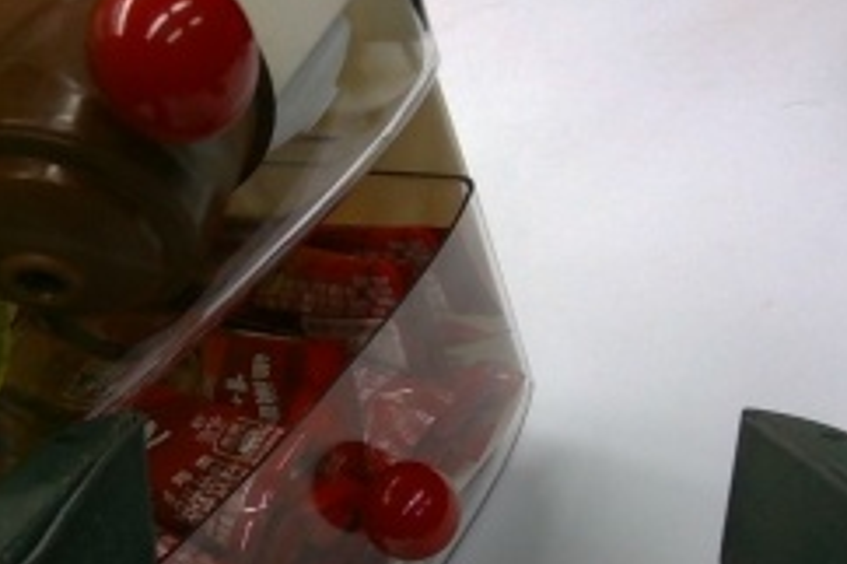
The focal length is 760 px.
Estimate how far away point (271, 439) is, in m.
0.13
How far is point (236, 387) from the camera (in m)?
0.15
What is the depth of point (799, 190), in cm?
23.8
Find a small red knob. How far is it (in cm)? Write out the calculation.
Position in the image: (173, 50)
Edges: (89, 59), (257, 59)
Span in the image = 257 − 89 = 168 px
Actual span ≈ 1.7 cm
Distance from the camera = focal length × actual span ÷ span in the image = 760 × 1.7 ÷ 168 = 7.7 cm
